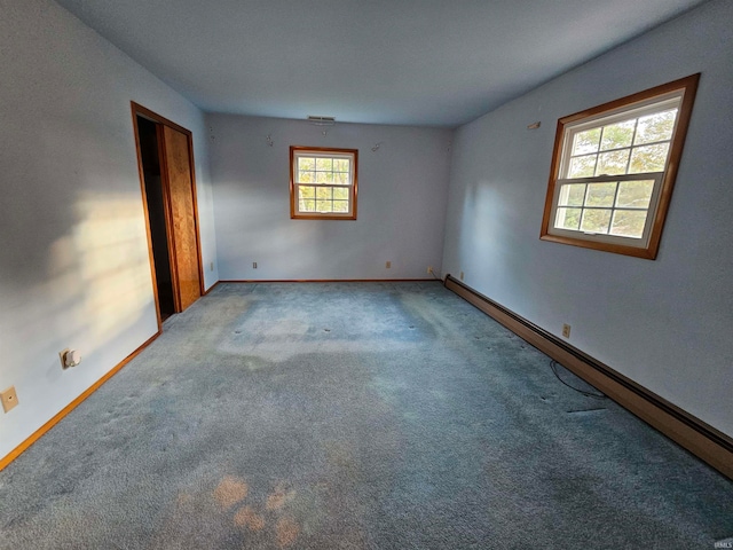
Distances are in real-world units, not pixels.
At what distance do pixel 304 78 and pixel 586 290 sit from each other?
10.4ft

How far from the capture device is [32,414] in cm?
171

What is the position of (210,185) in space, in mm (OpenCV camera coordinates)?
(-2290, -1317, 4500)

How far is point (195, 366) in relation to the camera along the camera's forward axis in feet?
8.23

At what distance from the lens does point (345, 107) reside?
12.6 ft

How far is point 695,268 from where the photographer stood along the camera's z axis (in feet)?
5.84

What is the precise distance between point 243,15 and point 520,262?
320 cm

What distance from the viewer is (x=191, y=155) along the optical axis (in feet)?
12.7

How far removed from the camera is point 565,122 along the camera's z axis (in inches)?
106

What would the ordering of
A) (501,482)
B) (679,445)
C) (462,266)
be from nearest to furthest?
(501,482)
(679,445)
(462,266)

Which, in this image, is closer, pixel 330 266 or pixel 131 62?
pixel 131 62

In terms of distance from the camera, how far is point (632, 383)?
2.11 m

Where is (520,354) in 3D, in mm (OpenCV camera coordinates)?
(1420, 734, 2832)

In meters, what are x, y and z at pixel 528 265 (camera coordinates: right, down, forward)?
(1.69, -0.10, 3.20)

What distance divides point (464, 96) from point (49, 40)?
3365mm

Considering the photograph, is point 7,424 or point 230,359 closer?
point 7,424

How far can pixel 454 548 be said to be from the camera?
1.22 m

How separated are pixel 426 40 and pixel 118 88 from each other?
2430 millimetres

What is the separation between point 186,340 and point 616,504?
3288mm

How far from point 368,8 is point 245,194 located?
133 inches

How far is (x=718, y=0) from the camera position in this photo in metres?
1.66

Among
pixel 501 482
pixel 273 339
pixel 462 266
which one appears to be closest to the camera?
pixel 501 482

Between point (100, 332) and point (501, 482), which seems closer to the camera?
point (501, 482)
